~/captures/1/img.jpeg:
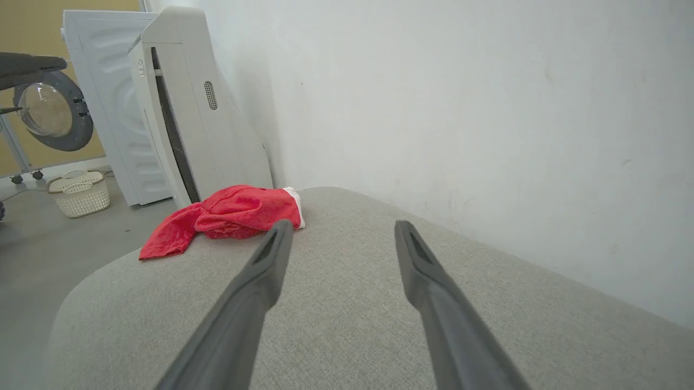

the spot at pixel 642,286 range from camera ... 36 centimetres
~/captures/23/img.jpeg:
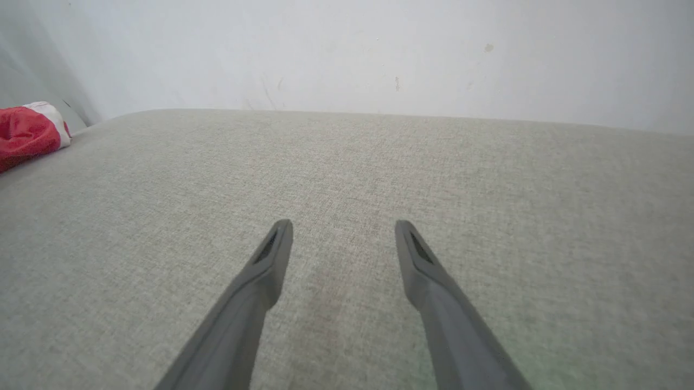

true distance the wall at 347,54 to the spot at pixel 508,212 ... 38 centimetres
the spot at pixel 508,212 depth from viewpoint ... 14 centimetres
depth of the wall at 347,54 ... 43 centimetres
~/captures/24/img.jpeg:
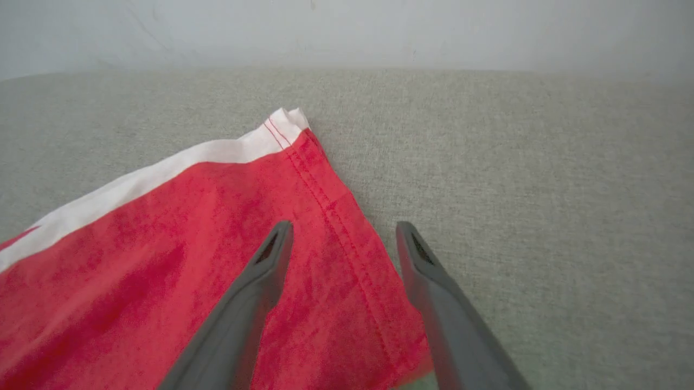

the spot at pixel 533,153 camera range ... 17 centimetres
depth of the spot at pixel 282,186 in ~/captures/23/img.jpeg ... 18 centimetres
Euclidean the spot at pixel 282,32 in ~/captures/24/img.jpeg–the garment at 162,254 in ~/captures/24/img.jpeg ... 31 centimetres
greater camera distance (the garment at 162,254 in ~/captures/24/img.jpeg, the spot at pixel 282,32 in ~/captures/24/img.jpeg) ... the spot at pixel 282,32 in ~/captures/24/img.jpeg
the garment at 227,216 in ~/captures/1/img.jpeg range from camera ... 37 centimetres
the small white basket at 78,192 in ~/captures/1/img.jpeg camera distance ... 124 centimetres
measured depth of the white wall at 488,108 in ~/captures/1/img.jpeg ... 45 centimetres
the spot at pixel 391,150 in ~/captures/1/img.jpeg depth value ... 64 centimetres
